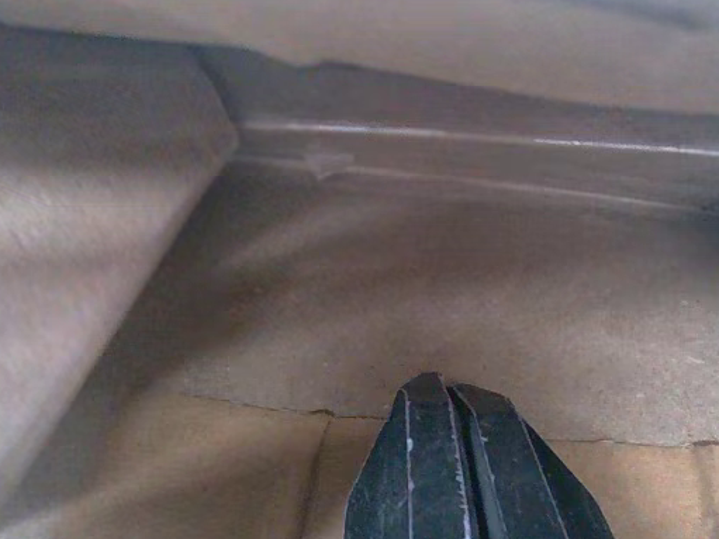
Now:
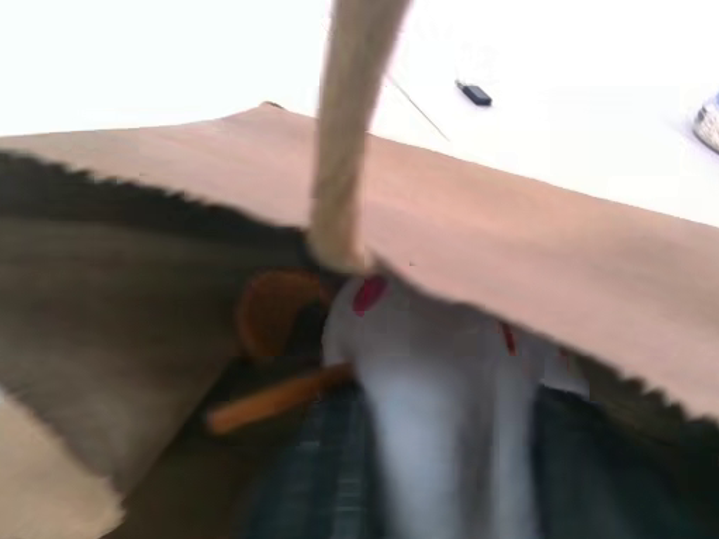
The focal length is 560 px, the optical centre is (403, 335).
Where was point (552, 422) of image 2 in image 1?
on the gripper
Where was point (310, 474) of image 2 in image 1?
on the gripper
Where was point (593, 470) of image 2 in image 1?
on the gripper
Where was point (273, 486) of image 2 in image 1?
on the gripper
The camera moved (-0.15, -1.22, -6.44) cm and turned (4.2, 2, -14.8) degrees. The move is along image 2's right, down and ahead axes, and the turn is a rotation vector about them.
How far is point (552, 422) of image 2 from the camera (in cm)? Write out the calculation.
In image 1: it moves with the camera, so can't triangulate
Depth: about 8.0 cm
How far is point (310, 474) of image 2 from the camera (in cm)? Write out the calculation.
In image 1: it moves with the camera, so can't triangulate
Depth: about 6.6 cm
